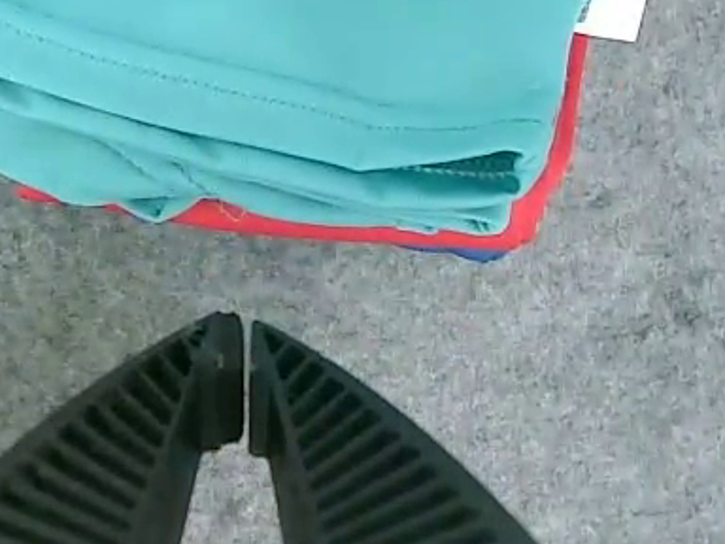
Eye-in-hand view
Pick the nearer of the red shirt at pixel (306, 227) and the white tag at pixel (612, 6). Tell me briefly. the white tag
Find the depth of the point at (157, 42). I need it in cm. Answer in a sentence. Its depth is about 18.7 centimetres.
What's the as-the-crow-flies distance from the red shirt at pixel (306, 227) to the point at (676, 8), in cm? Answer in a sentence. They're about 15.6 centimetres apart.
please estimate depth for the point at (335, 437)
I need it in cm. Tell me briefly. Roughly 10.7 centimetres from the viewpoint.
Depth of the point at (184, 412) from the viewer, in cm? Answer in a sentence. I'd estimate 11.1 centimetres.
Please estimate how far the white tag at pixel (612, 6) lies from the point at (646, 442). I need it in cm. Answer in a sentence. I'd say 18.7 centimetres.
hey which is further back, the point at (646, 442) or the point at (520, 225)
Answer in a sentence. The point at (646, 442) is more distant.
